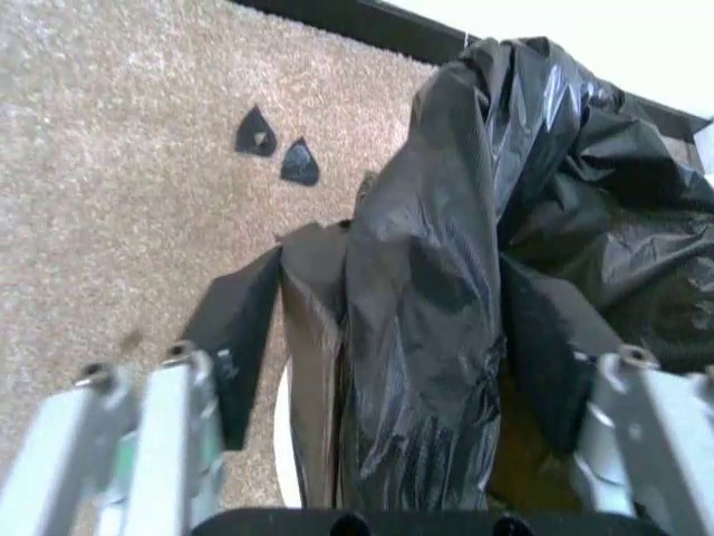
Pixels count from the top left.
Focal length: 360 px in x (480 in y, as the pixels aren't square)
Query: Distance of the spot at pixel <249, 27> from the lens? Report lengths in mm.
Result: 434 millimetres
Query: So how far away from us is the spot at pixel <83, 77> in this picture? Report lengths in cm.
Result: 35 centimetres
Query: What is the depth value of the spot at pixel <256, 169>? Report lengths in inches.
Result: 16 inches
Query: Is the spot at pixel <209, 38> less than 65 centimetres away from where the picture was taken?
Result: Yep
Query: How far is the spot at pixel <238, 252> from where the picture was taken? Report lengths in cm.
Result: 37 centimetres
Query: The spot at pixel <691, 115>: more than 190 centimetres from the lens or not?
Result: Nope
